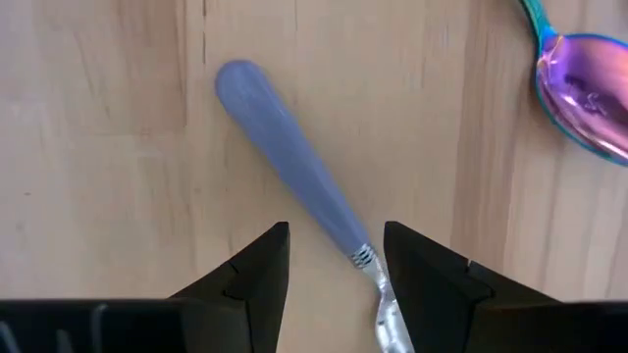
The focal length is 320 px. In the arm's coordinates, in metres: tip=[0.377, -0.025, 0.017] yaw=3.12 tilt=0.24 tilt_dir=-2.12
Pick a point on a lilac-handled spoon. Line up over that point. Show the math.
Lilac-handled spoon: pixel (293, 176)
Where the gripper would land: (332, 216)
Offset right in the picture ≈ -0.016 m
Offset up in the picture ≈ 0.017 m
Picture right, in the arm's axes = (cos(yaw), sin(yaw)) = (cos(3.12), sin(3.12)) = (-1.000, 0.022)
Picture up, in the arm's axes = (-sin(yaw), cos(yaw)) = (-0.022, -1.000)
Move = offset right × picture right + offset up × picture up = -0.016 × (-1.000, 0.022) + 0.017 × (-0.022, -1.000) = (0.016, -0.017) m
Goal = tip + move = (0.377, -0.025) + (0.016, -0.017) = (0.393, -0.042) m
Distance to move = √(0.016² + (-0.017)²) = 0.023 m
Lined up to begin with (within 0.02 m)? 0.023 ≥ 0.02, so no
